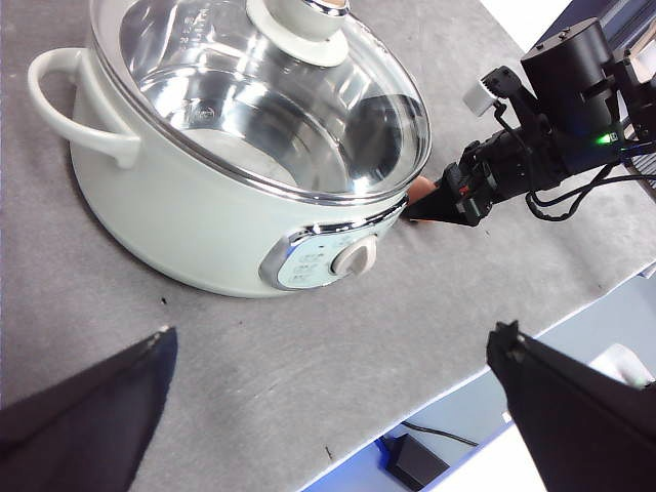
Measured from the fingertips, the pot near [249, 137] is 34 centimetres away.
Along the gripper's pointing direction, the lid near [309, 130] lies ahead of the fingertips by 32 centimetres.
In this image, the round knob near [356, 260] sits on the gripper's right.
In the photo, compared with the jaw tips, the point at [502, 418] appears lower.
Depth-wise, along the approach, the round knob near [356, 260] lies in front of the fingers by 19 centimetres.
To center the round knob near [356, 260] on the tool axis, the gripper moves 1 centimetre right and 5 centimetres down.
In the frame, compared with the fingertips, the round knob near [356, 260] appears higher.
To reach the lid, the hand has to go left.
